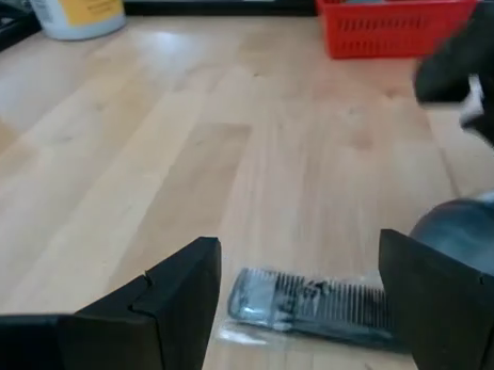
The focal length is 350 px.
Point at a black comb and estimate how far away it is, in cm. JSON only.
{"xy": [330, 309], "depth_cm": 16.1}
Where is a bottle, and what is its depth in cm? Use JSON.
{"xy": [78, 11], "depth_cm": 43.0}
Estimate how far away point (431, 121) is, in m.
0.278
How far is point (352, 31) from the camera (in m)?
0.350
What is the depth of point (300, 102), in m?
0.308
